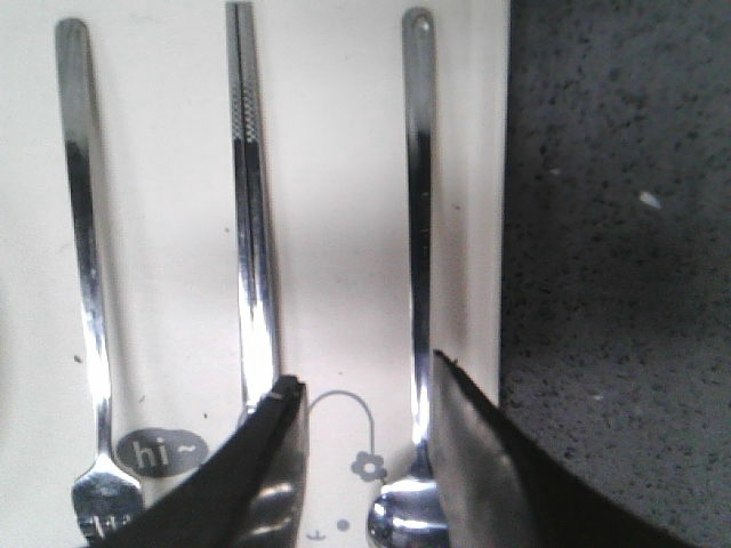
(1) If someone who confuses left with right were asked to point at the object on the left here, which would they point at, the silver fork at (105,496) or the spoon at (407,518)?
Solution: the spoon
(2) With x increasing toward the image's left edge, which of the silver fork at (105,496) or the spoon at (407,518) has the smaller x?
Solution: the spoon
